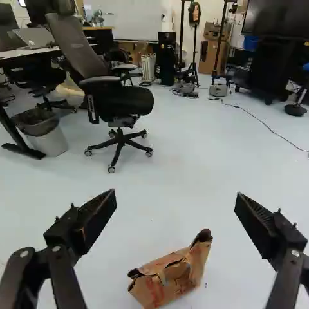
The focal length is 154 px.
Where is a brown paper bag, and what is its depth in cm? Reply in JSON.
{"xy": [185, 270], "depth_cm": 63.4}
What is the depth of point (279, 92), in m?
2.837
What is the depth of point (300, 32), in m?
2.158
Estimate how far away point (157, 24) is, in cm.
340.5
